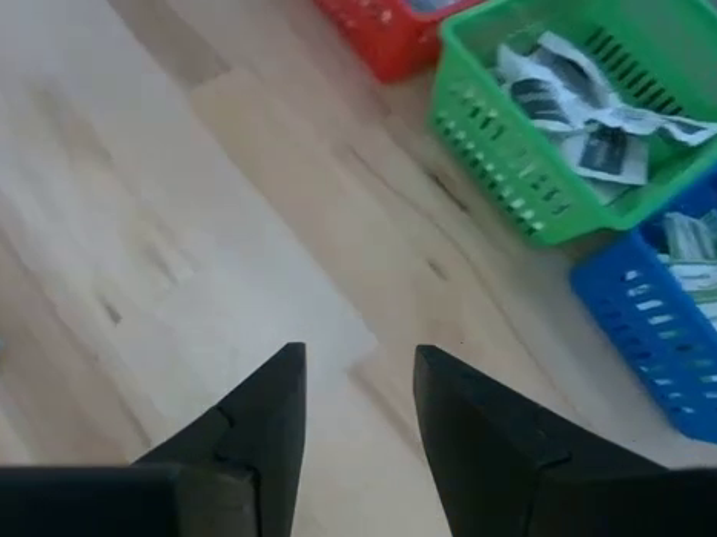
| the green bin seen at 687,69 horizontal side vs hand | Right. |
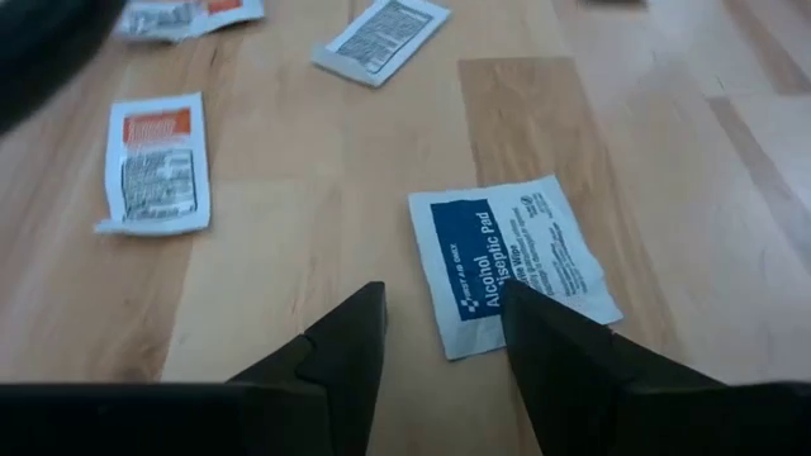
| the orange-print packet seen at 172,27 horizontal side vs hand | Left. |
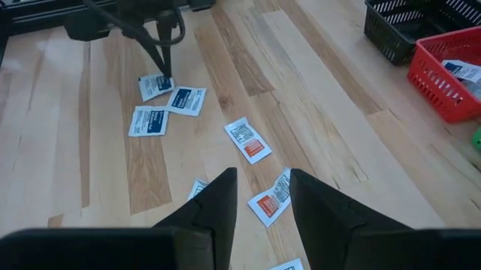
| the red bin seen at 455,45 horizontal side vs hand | Right. |
